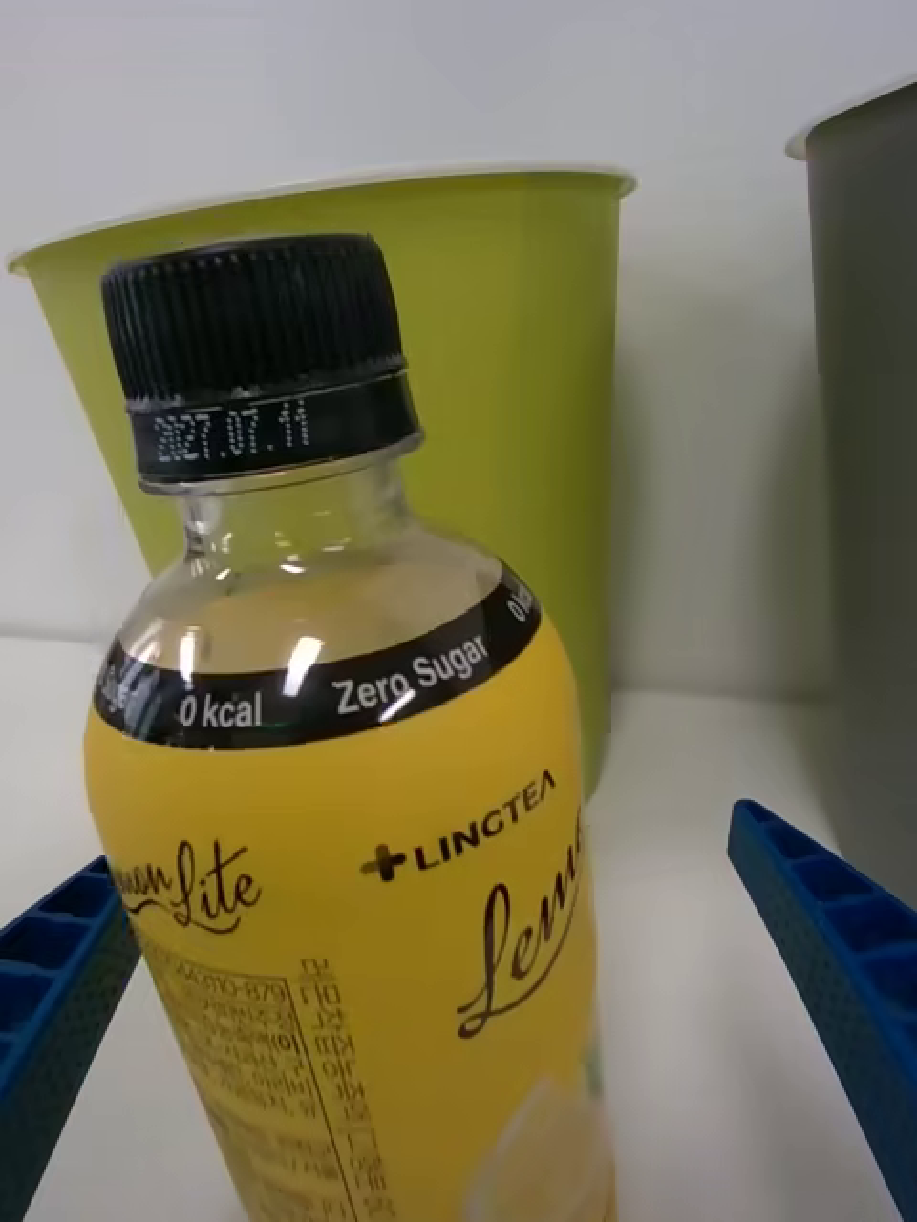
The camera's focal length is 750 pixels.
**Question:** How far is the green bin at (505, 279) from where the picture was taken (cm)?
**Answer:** 19.7

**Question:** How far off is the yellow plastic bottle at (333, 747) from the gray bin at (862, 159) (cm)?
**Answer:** 17.9

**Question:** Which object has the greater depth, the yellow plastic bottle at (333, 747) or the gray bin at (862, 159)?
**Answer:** gray bin

